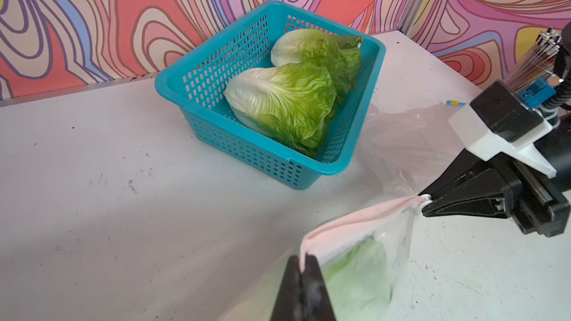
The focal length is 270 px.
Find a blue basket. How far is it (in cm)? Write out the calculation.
Pixel: (190, 83)
Opposite edges: (193, 50), (361, 125)
Span in pixels = √((361 - 193)² + (125 - 50)²) = 184 px
Real span ≈ 26.1 cm
Distance from the camera = focal length · real span / span in pixels = 270 · 26.1 / 184 = 38.3 cm
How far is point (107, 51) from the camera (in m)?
0.46
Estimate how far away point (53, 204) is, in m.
0.31
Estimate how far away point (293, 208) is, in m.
0.37
